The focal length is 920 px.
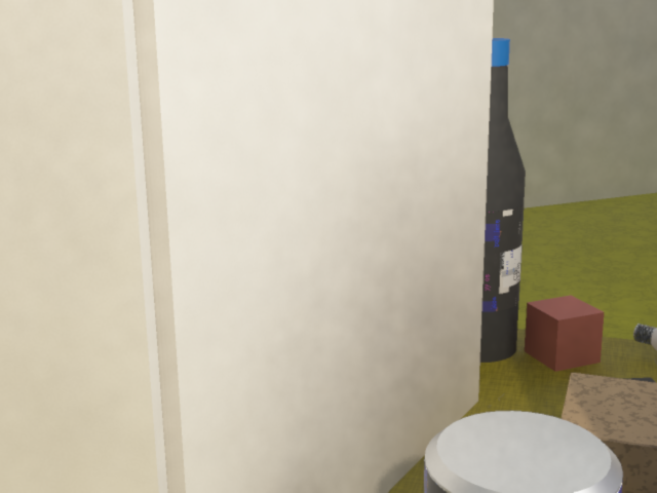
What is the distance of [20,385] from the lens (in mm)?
329

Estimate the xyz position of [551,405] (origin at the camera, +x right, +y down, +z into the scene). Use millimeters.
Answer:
(148, 105, 614)

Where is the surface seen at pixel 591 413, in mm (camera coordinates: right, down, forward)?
(137, 87, 482)

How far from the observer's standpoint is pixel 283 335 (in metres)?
0.40

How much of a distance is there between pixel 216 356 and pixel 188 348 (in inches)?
0.73

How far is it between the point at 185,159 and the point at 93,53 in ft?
0.16

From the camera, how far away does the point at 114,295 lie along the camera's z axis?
31.8 centimetres

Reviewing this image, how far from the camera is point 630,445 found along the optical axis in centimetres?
45.3

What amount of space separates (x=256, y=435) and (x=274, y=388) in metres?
0.02

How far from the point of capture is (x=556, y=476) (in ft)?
0.98

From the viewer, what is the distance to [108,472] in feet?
1.11

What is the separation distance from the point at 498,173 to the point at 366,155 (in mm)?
226

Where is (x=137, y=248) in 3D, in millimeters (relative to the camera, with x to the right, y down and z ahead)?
(-65, 1, 313)

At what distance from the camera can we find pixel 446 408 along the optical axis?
1.878ft

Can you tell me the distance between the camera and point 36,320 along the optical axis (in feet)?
1.06

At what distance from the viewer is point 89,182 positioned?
0.31 meters
